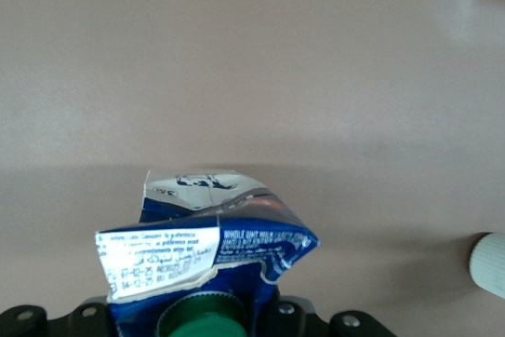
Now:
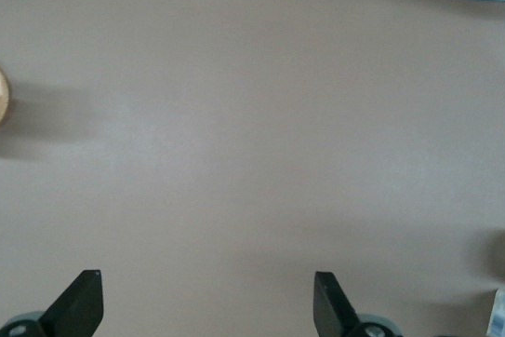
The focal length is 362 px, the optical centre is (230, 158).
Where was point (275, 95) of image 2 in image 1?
[161, 102]
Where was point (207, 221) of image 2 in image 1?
[89, 284]
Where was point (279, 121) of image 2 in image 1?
[170, 138]
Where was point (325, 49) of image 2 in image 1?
[223, 31]
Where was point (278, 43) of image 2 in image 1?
[156, 28]
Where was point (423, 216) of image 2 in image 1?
[364, 235]
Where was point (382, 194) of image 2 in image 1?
[314, 215]
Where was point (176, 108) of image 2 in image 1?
[19, 136]
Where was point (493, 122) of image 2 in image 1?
[438, 108]
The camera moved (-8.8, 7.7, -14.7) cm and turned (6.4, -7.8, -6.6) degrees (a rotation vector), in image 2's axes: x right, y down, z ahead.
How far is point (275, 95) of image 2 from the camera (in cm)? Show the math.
In image 1: (161, 102)
Lens distortion: small
Without the rotation = (161, 102) rotated by (-6.4, 7.8, 6.6) degrees = (216, 139)
Shift in x = 216 − 275 = -59 px
Pixels from centre = 216 − 230 = -14 px
Depth = (focal length × move right − pixels from centre × move ahead) / shift = (362 × (-8.8) − (-14) × (-14.7)) / (-59) = (-3185.6 − 205.8) / (-59) = -3391.4 / (-59) = 57.5 cm
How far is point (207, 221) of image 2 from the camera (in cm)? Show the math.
In image 1: (89, 284)
Lens distortion: small
Without the rotation = (89, 284) rotated by (-6.4, 7.8, 6.6) degrees = (123, 310)
Shift in y = 310 − 221 = 89 px
Pixels from centre = 310 − 158 = 152 px
Depth = (focal length × move down − pixels from centre × move ahead) / shift = (362 × 7.7 − 152 × (-14.7)) / 89 = (2787.4 − (-2234.4)) / 89 = 5021.8 / 89 = 56.4 cm
